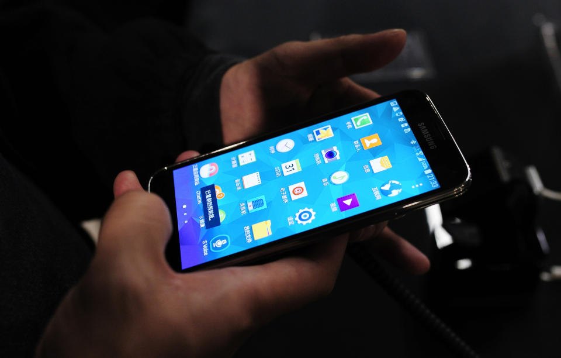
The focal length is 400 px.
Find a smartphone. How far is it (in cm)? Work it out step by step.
Pixel: (310, 182)
Edge pixels: (174, 221), (452, 140)
Size in the image = sqrt((452 - 174)^2 + (221 - 140)^2) = 290 px
Physical size: about 12.3 cm
Depth = focal length * physical size / size in the image = 400 * 12.3 / 290 = 17.0 cm
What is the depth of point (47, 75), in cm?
21.4
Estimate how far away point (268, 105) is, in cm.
21.5
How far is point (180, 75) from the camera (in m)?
0.209
